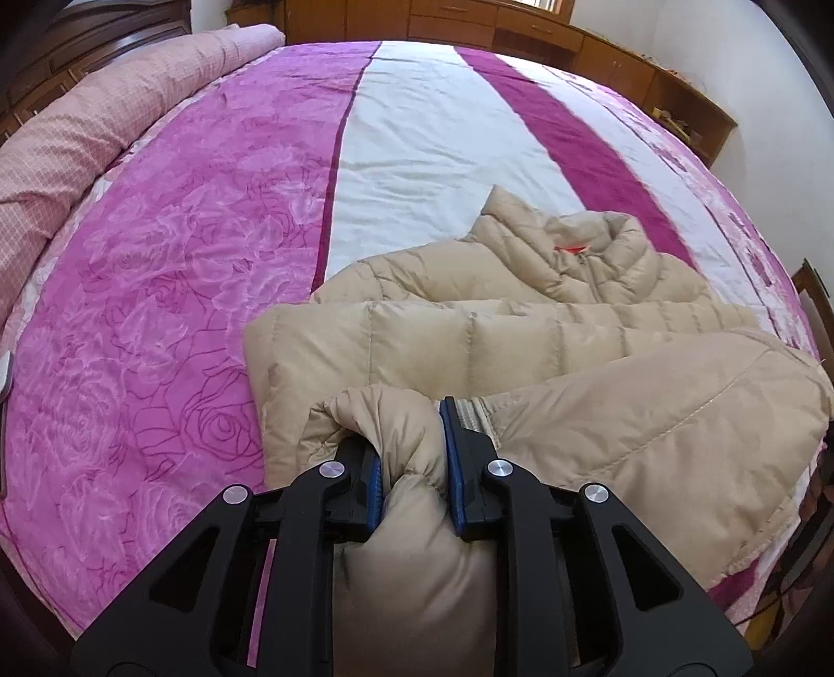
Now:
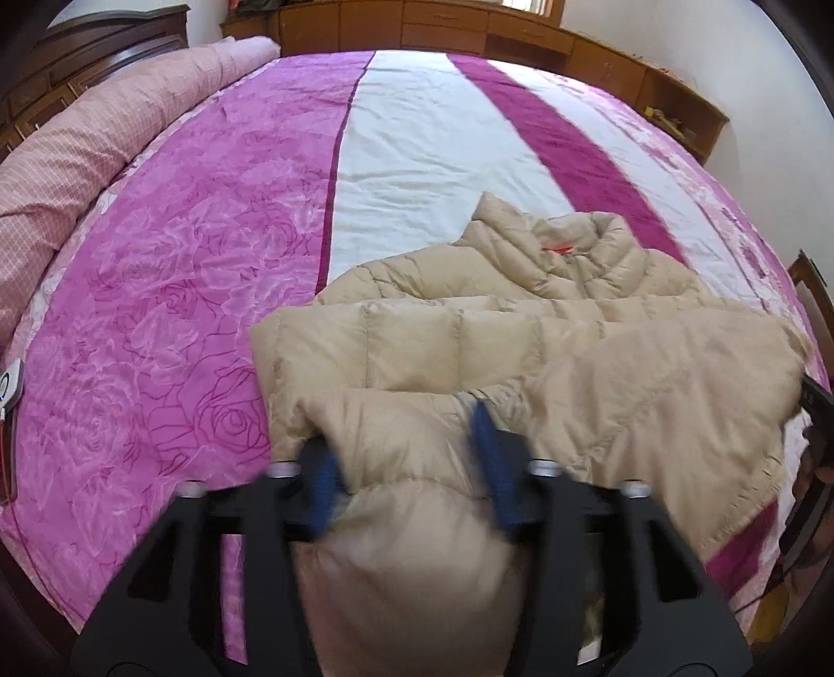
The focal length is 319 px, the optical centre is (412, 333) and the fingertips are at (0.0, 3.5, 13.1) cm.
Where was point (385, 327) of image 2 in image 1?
[391, 330]
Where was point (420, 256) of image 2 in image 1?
[426, 253]
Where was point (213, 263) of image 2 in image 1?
[206, 253]
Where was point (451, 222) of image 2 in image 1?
[456, 216]
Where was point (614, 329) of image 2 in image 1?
[635, 336]
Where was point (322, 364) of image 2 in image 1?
[321, 369]
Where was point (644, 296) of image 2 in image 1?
[660, 301]
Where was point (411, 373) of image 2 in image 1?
[417, 381]
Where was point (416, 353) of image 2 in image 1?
[424, 360]
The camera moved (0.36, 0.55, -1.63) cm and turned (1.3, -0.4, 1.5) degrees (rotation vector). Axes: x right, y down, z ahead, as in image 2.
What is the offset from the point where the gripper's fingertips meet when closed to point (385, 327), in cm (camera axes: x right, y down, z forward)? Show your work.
Match in image 1: (391, 330)
Lens distortion: small
Without the rotation = (391, 330) rotated by (-1.3, 0.4, -1.5) degrees = (393, 338)
Shift in y = 338 - 327 = 11 px
Pixels from centre = 338 - 333 = 5 px
Depth = (focal length * move down - pixels from centre * move ahead) / shift = (319 * 0.55 - 5 * (-1.63)) / 11 = (175.45 - (-8.15)) / 11 = 183.6 / 11 = 16.7 cm
Right of the camera = (x - centre x) * depth / focal length = (385 - 412) * 16.7 / 319 = -1.4 cm
Down from the camera = (y - centre y) * depth / focal length = (327 - 333) * 16.7 / 319 = -0.3 cm
Offset = (right, down, depth) - fingertips = (-1.4, -0.3, 16.7) - (0.0, 3.5, 13.1) = (-1.4, -3.8, 3.6) cm
Is that point where the fingertips would close? no
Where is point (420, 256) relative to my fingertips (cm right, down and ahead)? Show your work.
Match in image 1: (426, 253)
Lens distortion: small
Without the rotation = (426, 253) rotated by (-1.3, 0.4, -1.5) degrees = (426, 260)
Shift in x = 426 - 420 = 6 px, too small to triangulate
Depth: about 23.5 cm
Right of the camera = (x - centre x) * depth / focal length = (420 - 412) * 23.5 / 319 = 0.6 cm
Down from the camera = (y - centre y) * depth / focal length = (256 - 333) * 23.5 / 319 = -5.7 cm
Offset = (right, down, depth) - fingertips = (0.6, -5.7, 23.5) - (0.0, 3.5, 13.1) = (0.6, -9.2, 10.4) cm
Is that point where the fingertips would close? no
